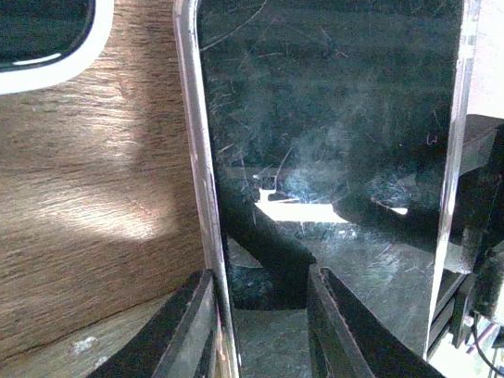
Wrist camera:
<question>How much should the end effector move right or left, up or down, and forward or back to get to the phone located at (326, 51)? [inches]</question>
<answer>Right 0.6 in, up 2.3 in, forward 0.7 in.</answer>
